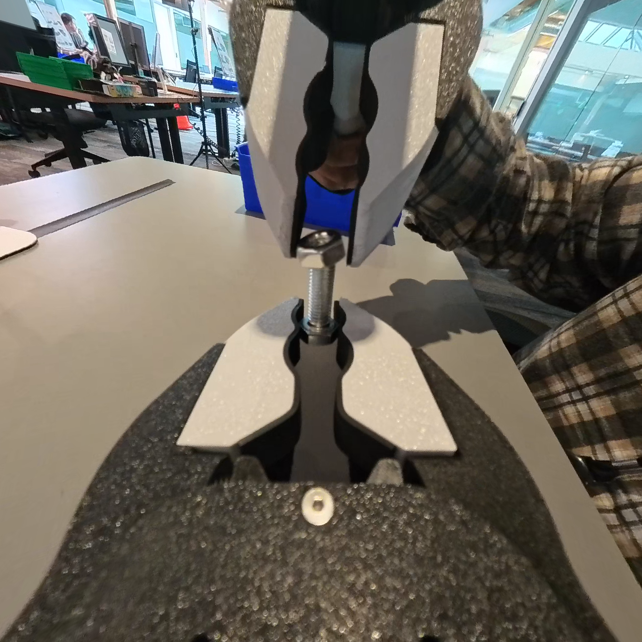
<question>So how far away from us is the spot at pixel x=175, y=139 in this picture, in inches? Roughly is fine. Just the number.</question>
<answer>111</answer>
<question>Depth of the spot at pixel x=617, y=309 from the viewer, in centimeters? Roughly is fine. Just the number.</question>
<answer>25</answer>
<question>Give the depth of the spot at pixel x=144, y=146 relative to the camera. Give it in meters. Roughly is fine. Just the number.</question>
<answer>2.81</answer>
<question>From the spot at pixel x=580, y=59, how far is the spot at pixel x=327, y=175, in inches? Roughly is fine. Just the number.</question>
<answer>175</answer>
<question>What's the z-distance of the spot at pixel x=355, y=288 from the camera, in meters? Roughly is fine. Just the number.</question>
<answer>0.36</answer>
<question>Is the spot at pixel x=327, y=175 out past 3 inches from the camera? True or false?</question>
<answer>true</answer>
